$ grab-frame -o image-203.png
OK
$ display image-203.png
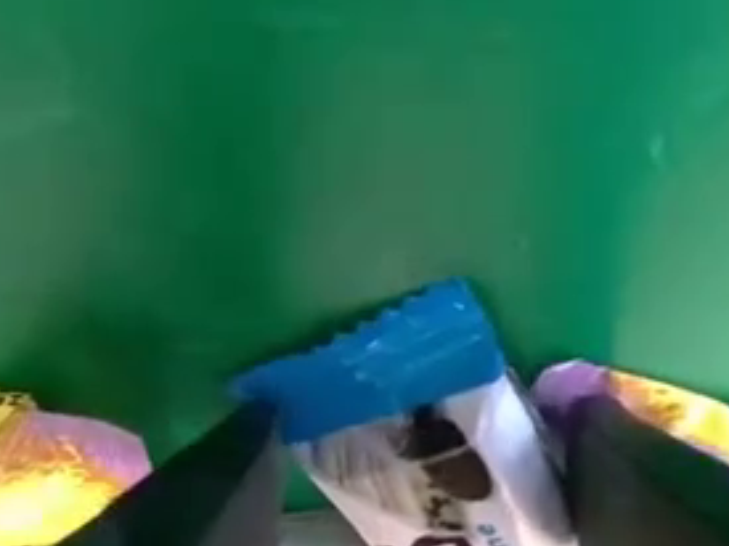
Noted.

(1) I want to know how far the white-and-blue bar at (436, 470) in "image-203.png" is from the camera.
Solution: Approximately 3.7 in.
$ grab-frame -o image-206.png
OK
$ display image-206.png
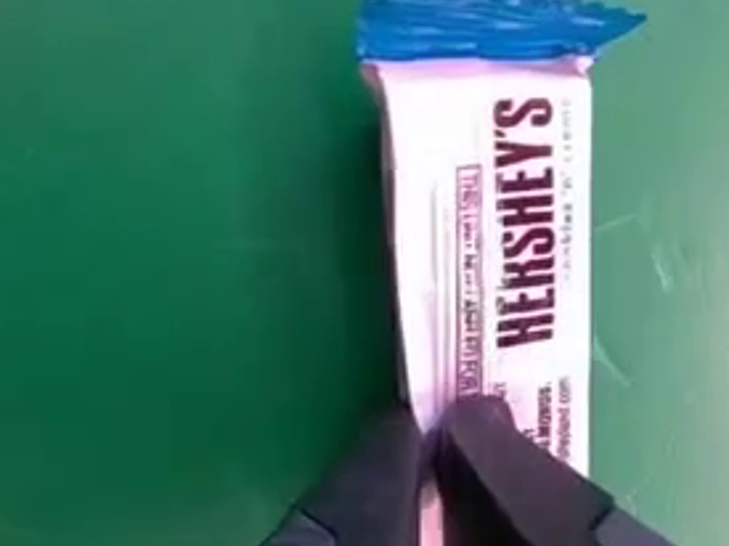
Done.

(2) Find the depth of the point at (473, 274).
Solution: 3.9 in, roughly.
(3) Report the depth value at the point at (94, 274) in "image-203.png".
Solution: It's roughly 3.6 in from the lens.
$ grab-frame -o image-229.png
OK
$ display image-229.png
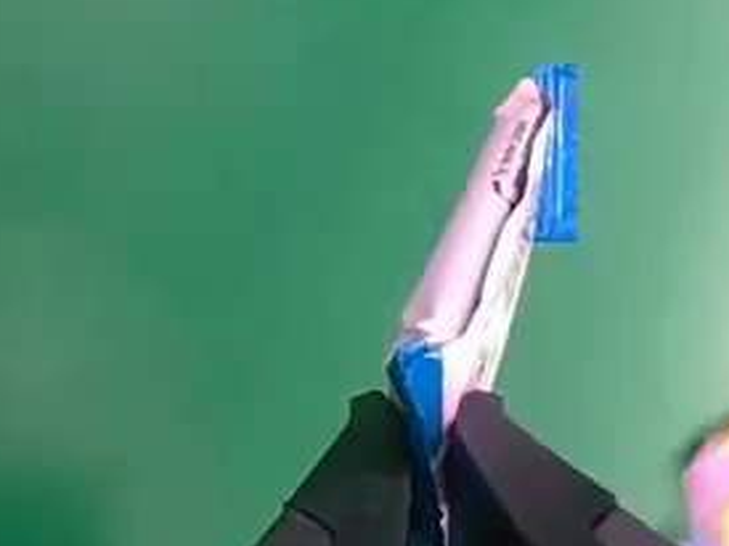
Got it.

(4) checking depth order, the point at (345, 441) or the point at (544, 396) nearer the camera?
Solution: The point at (345, 441) is in front.
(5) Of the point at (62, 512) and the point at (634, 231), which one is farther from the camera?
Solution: The point at (634, 231), by depth.
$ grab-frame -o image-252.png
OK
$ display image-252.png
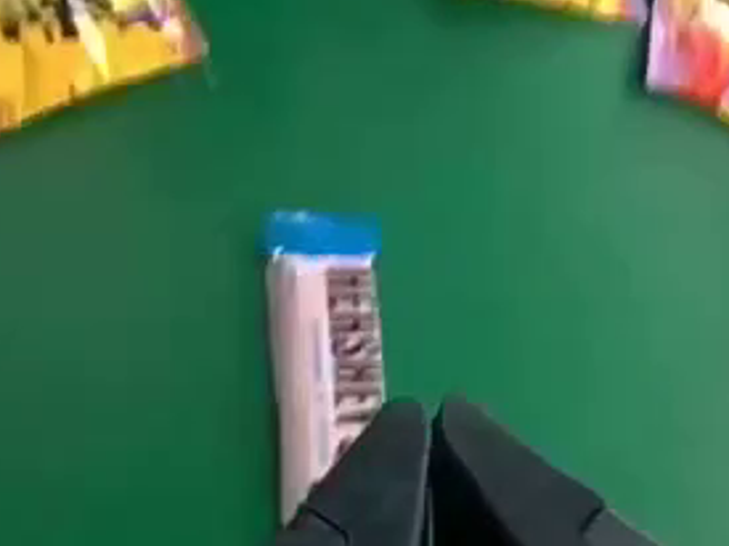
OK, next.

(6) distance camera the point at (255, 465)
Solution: It's 8.8 in away.
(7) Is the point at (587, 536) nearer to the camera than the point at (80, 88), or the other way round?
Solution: The point at (587, 536) is closest.
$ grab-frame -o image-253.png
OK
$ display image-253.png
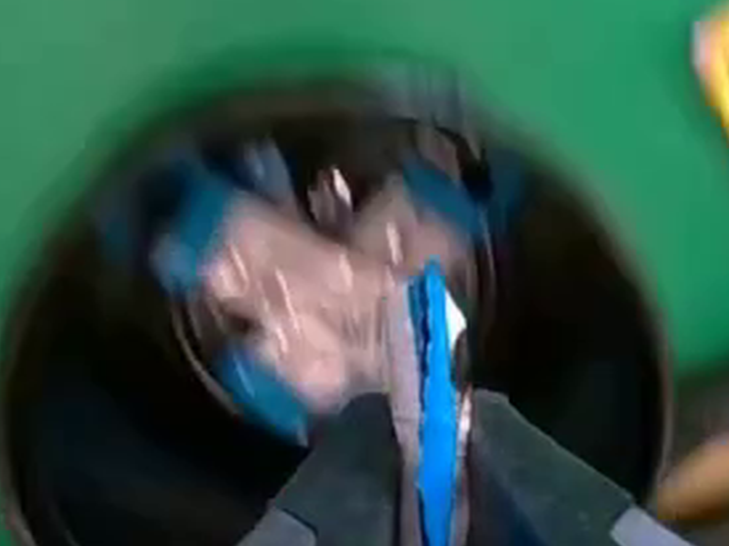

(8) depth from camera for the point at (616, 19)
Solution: Approximately 10.7 in.
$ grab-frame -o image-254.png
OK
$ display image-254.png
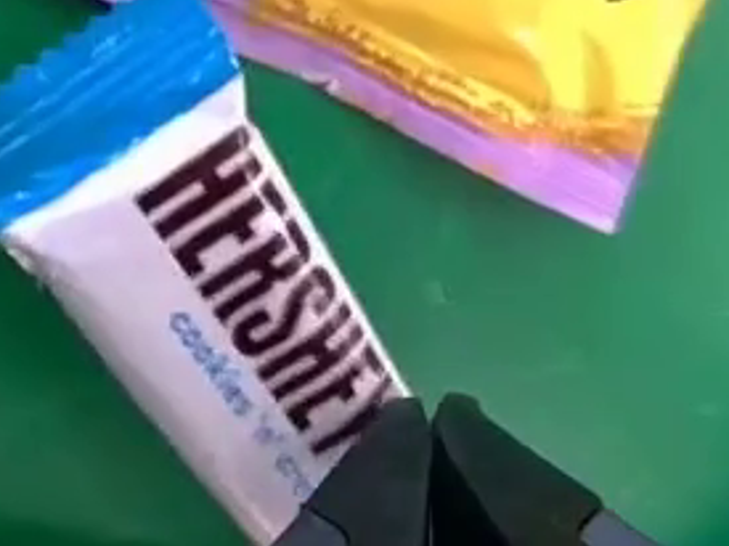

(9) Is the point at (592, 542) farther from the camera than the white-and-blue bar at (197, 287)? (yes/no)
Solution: No
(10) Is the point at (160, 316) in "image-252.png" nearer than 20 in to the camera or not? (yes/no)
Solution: Yes
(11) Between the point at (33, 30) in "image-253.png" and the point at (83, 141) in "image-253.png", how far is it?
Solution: It comes to 1.5 in.
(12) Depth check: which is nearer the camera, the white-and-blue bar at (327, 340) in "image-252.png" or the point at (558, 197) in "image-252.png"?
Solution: The white-and-blue bar at (327, 340) in "image-252.png", I think.
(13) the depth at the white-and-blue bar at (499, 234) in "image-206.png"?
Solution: Looks like 3.9 in.
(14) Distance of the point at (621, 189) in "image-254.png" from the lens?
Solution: The point at (621, 189) in "image-254.png" sits about 4.6 in away.
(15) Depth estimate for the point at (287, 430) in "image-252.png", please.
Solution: Somewhere near 8.9 in.
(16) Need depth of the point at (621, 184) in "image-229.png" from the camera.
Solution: 10.9 in or so.
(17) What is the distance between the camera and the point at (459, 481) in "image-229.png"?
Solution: Roughly 3.4 in from the viewpoint.
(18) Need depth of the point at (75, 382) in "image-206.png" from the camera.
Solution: It's about 3.6 in away.
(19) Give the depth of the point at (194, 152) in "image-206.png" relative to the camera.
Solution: About 3.6 in.
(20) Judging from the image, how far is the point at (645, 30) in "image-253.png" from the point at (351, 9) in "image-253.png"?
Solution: About 3.7 in apart.
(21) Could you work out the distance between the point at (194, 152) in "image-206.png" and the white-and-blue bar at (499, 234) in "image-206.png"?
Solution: roughly 1.4 in
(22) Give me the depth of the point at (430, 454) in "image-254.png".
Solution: Looks like 3.4 in.
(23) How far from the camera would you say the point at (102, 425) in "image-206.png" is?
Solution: Somewhere near 3.6 in.
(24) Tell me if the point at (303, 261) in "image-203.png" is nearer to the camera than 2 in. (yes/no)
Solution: No
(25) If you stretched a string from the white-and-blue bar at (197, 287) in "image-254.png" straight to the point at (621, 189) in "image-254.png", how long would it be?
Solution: Estimated: 2.3 in.
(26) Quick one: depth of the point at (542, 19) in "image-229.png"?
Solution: It's about 10.0 in away.
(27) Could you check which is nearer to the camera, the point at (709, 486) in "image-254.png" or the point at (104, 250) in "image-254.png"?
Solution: The point at (104, 250) in "image-254.png" is nearer the lens.
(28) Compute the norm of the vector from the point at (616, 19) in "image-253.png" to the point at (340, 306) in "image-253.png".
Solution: approx 4.9 in
